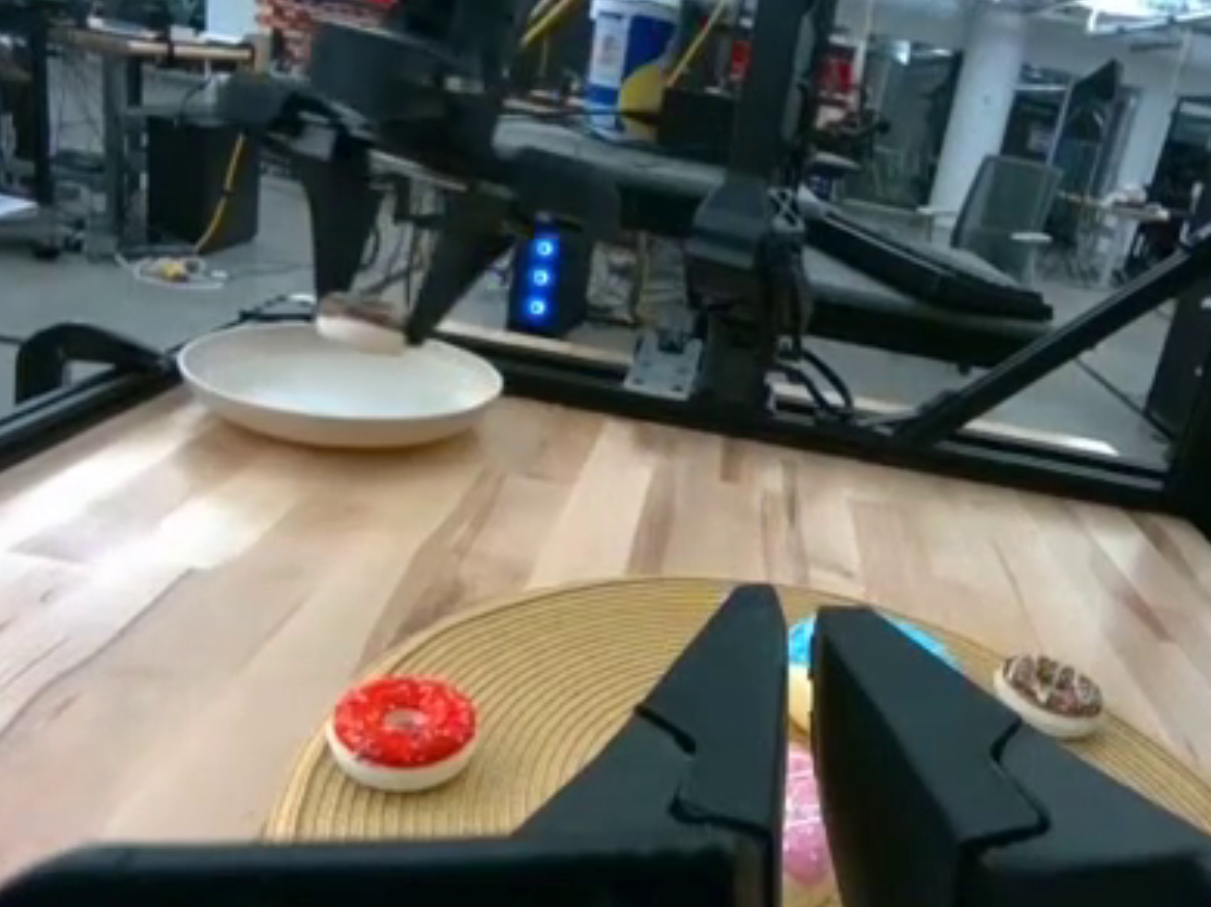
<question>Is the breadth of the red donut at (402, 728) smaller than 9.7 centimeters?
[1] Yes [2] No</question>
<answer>[1] Yes</answer>
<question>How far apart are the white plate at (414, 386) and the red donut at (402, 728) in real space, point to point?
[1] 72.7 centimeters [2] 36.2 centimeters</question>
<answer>[2] 36.2 centimeters</answer>
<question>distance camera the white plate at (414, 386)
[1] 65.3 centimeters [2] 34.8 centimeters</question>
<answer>[1] 65.3 centimeters</answer>
